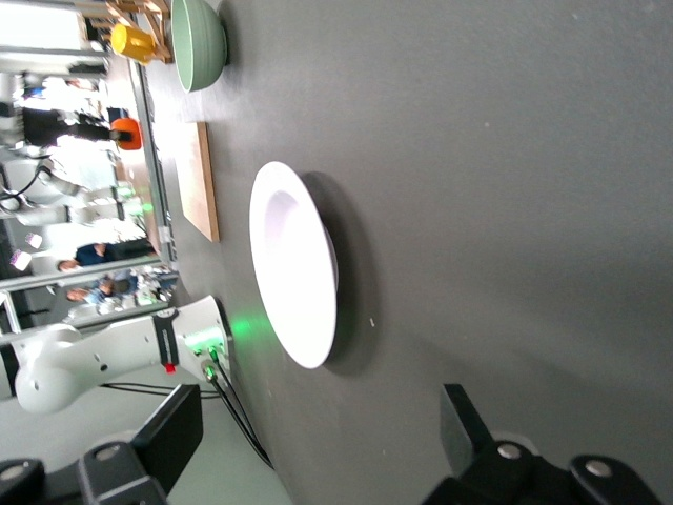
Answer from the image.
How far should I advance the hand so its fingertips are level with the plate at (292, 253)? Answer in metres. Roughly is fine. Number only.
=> 0.31
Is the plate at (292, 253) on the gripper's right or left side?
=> left
